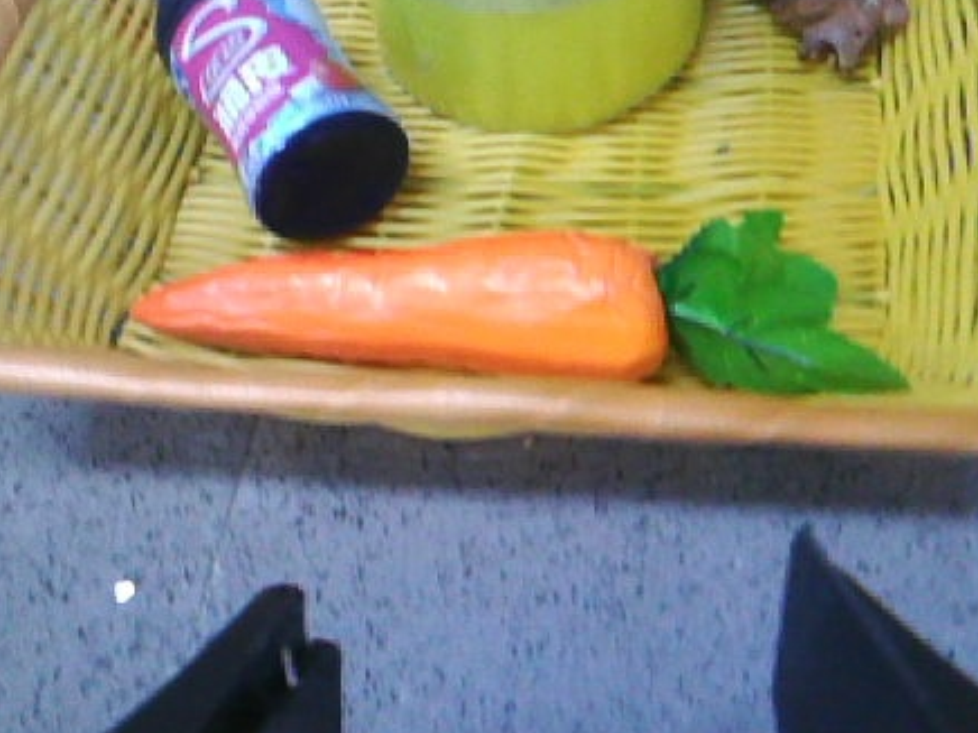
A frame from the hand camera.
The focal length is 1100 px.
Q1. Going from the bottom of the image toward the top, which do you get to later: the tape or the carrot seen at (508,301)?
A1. the tape

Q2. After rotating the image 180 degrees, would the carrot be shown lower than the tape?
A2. no

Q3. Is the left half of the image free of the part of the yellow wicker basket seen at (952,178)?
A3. yes

